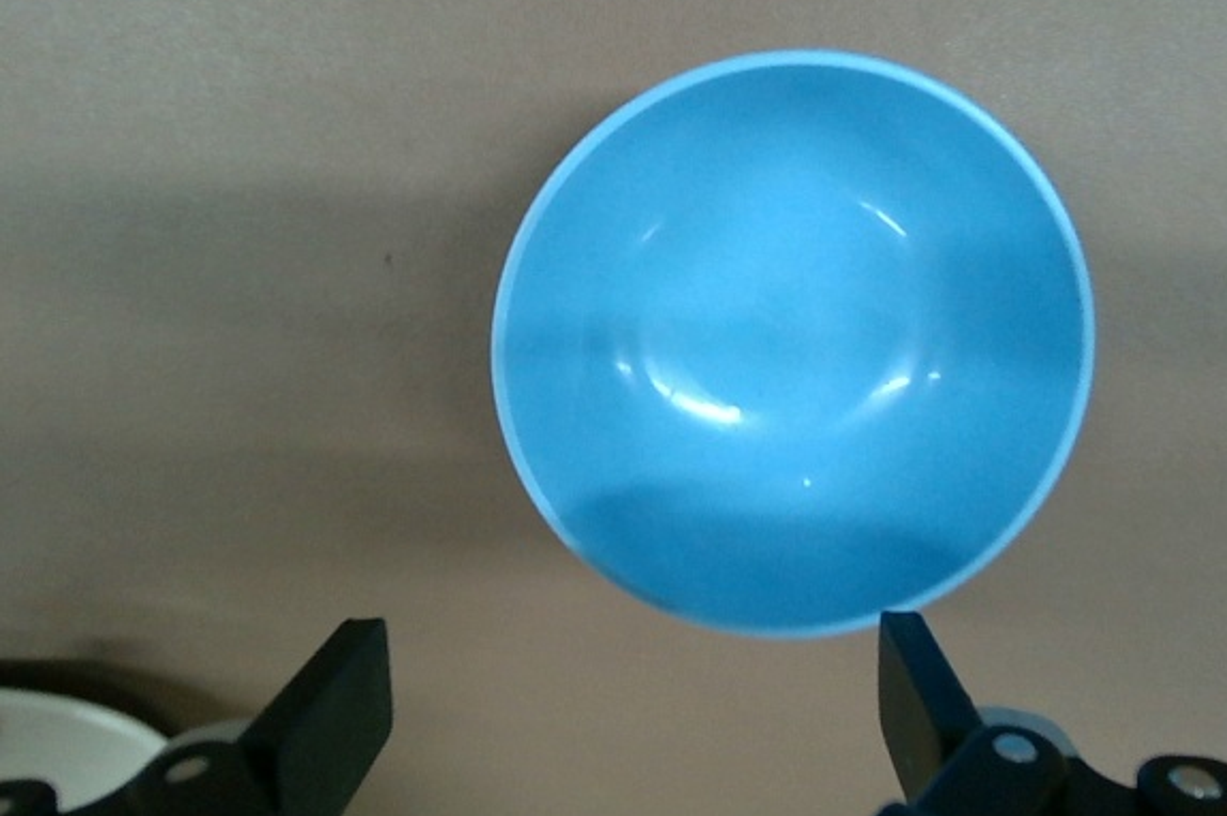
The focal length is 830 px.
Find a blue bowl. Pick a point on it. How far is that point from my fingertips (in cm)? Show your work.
Where the fingertips would meet: pixel (638, 632), depth ≈ 16.4 cm
Blue bowl: pixel (796, 344), depth ≈ 23.5 cm
Forward = object depth − fingertip depth = 23.5 − 16.4 = 7.1 cm
Right of the fingertips ≈ 4.0 cm
Down from the fingertips ≈ -5.5 cm
Total distance = √(forward² + right² + down²) = √(7.1² + 4.0² + (-5.5)²) = 9.8 cm
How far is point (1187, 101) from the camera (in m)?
0.232
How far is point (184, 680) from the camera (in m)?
0.253
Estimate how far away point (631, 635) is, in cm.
25.7
